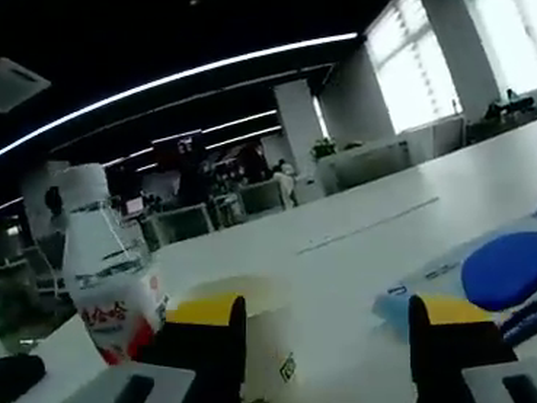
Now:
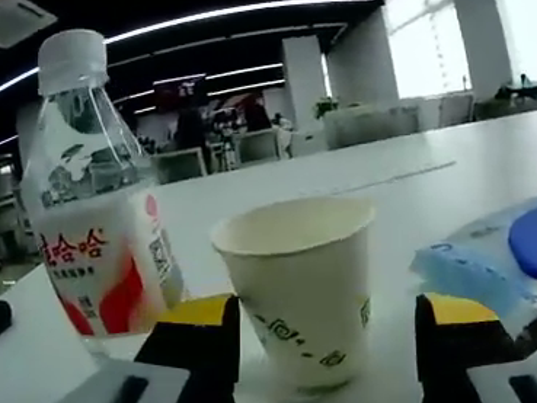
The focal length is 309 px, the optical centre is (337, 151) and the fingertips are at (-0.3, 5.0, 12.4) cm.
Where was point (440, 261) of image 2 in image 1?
[395, 303]
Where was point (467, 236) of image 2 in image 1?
[423, 277]
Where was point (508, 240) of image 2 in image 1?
[461, 277]
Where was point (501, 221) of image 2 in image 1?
[458, 258]
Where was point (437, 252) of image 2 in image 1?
[393, 296]
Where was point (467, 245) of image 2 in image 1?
[422, 286]
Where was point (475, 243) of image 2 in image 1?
[429, 284]
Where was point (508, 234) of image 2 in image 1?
[461, 271]
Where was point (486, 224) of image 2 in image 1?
[444, 262]
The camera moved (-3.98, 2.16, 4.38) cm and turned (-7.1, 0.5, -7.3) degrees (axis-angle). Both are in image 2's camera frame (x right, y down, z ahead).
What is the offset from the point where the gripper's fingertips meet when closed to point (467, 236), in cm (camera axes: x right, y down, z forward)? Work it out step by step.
Match in image 1: (423, 277)
Lens distortion: too large to triangulate
Depth ≈ 22.7 cm
Right of the camera ≈ 10.6 cm
Down from the camera ≈ 6.9 cm
From the fingertips = (right, down, depth) − fingertips = (10.6, 6.9, 22.7) − (-0.3, 5.0, 12.4) = (10.9, 1.9, 10.3) cm
Between the fingers? no
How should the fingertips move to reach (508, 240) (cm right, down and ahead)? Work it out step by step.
Match in image 1: (461, 277)
Lens distortion: too large to triangulate
Depth ≈ 20.3 cm
Right of the camera ≈ 13.1 cm
Down from the camera ≈ 6.8 cm
From the fingertips = (right, down, depth) − fingertips = (13.1, 6.8, 20.3) − (-0.3, 5.0, 12.4) = (13.4, 1.8, 7.9) cm
Between the fingers? no
